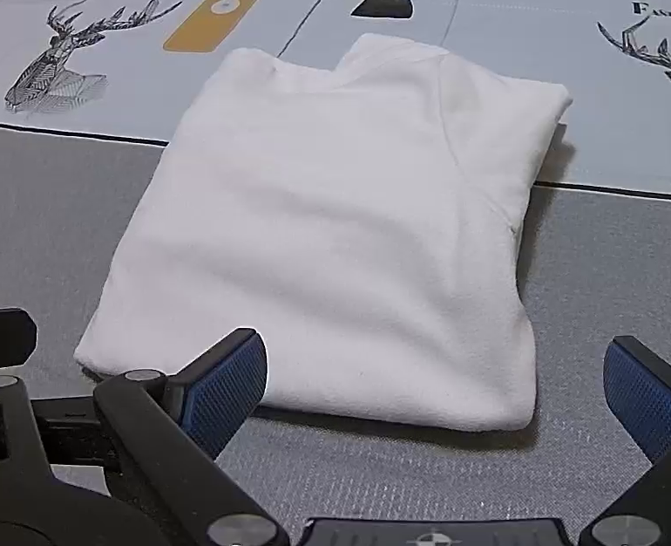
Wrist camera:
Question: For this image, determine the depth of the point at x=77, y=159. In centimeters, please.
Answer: ~48.5 cm

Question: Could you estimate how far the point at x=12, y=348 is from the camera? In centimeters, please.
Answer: ~19.7 cm

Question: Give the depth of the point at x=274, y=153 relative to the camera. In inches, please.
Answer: ~14.9 in

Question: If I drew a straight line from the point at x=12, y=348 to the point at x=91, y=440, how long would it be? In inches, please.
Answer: ~5.0 in

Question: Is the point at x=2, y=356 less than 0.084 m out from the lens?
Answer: Nope

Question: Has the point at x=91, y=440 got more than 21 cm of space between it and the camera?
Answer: Nope

